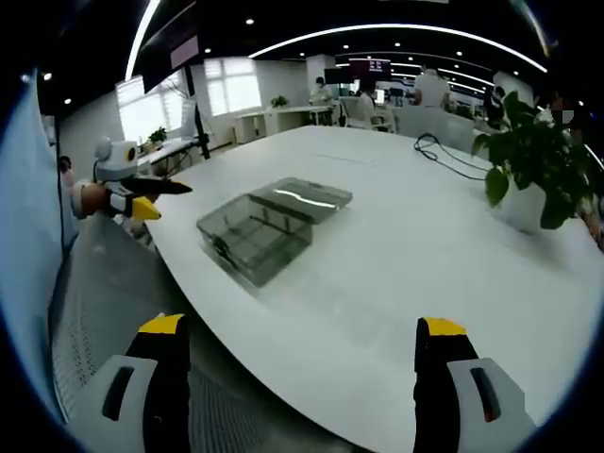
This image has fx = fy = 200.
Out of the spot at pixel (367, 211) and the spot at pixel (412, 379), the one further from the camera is the spot at pixel (367, 211).
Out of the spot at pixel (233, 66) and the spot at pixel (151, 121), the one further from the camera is the spot at pixel (233, 66).
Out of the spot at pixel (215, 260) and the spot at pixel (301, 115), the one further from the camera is the spot at pixel (301, 115).
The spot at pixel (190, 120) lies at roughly 78.5 centimetres from the camera.
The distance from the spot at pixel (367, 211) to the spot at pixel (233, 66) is 566.2 centimetres.
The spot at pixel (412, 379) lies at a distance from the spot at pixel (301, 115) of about 463.3 centimetres.
